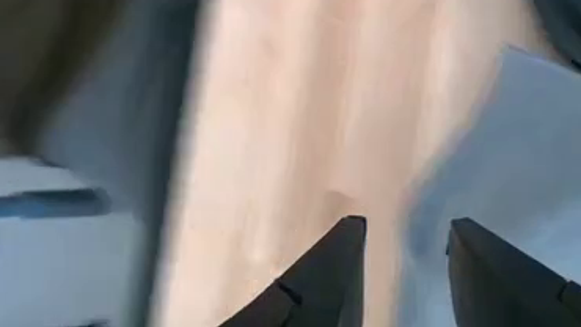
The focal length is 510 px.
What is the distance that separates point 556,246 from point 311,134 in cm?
14.5

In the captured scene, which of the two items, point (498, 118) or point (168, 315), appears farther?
point (168, 315)

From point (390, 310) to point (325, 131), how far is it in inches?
4.15

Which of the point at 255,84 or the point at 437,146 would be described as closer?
the point at 437,146

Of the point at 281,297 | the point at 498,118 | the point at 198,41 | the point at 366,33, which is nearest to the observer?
the point at 281,297

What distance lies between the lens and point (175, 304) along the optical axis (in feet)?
1.134

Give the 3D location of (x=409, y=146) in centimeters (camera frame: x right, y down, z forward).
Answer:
(6.4, -0.9, 26.8)

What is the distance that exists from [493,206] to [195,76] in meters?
0.201

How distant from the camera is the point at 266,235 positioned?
312 mm

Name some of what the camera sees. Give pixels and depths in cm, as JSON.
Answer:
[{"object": "folded grey napkin", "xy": [577, 176], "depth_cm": 20.8}]

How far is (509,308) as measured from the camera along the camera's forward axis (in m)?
0.067

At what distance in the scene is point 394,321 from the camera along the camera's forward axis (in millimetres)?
269

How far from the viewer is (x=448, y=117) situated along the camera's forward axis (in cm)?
25.8

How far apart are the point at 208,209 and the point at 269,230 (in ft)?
0.148

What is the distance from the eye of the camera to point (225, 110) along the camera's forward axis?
0.325 meters

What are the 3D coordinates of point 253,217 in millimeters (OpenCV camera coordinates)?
(-21, 32, 316)

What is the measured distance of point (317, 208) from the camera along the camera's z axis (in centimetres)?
29.5

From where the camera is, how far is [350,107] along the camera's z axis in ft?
0.933
